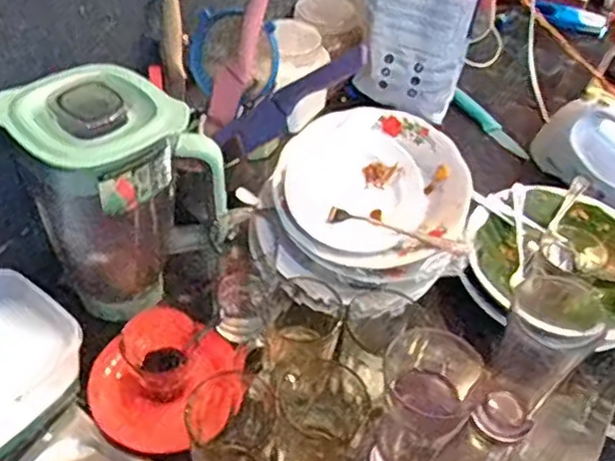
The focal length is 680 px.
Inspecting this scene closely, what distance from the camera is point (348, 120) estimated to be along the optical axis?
79.8cm

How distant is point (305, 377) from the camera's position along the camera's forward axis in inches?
24.27

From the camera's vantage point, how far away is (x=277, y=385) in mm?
632

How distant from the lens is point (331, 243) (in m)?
0.718

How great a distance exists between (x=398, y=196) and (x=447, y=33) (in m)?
0.323

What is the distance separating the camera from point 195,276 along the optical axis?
76.4 cm

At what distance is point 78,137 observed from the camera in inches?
22.50

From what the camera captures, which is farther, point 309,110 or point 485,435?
point 309,110

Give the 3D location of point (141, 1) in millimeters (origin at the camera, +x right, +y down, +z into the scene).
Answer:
(-174, -240, 715)

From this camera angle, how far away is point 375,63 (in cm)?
100.2

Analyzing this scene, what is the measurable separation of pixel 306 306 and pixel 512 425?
0.243 metres

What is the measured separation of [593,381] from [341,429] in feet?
0.966

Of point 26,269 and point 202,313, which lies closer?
point 26,269

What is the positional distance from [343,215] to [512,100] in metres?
0.518

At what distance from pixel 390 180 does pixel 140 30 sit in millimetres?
316

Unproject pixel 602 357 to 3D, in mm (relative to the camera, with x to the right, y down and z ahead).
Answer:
(322, 139, 752)

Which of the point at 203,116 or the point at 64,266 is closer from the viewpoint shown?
the point at 64,266

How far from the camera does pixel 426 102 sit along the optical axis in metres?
1.016

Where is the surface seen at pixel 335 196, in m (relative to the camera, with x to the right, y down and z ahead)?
(0.031, -0.037, 0.746)

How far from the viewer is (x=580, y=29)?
1297 mm

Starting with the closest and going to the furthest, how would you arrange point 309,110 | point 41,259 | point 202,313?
point 41,259, point 202,313, point 309,110

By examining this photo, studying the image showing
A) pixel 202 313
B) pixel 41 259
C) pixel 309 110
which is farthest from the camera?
pixel 309 110

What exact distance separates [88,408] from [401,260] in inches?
13.63
